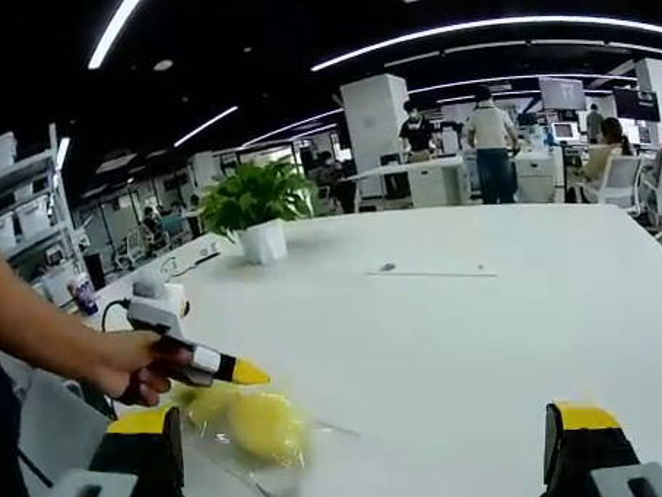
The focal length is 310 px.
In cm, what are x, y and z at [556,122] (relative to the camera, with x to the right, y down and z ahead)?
(233.8, -143.6, 244.2)

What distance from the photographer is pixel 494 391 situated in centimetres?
28.1

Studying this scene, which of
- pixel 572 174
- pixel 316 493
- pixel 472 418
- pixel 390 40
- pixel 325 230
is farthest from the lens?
pixel 390 40

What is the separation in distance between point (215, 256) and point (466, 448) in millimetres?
1246

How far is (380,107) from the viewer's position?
17.811ft

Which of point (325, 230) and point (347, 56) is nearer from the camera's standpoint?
point (325, 230)

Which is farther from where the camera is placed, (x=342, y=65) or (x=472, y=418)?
(x=342, y=65)

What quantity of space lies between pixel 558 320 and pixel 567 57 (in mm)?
6701

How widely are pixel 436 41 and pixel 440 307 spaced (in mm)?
5095

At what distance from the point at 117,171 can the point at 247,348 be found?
7.397 m

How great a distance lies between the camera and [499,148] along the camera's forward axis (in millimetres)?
2363

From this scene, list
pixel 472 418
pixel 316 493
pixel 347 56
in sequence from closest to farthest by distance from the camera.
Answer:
pixel 316 493
pixel 472 418
pixel 347 56

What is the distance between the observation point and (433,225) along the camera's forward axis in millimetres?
932

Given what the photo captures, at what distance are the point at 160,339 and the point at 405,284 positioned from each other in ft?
1.495

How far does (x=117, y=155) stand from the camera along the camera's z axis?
514.8 cm

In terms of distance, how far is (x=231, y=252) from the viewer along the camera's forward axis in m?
1.283

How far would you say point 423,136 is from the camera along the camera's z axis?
13.524ft

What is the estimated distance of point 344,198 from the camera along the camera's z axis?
497.3 cm

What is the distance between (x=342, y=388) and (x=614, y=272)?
1.774ft

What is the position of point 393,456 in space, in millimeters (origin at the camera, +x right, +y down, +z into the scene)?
(57, 201, 244)

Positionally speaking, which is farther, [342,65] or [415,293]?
[342,65]

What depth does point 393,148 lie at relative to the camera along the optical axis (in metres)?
5.552

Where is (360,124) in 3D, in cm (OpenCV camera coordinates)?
(52.9, -244.9, 572.8)
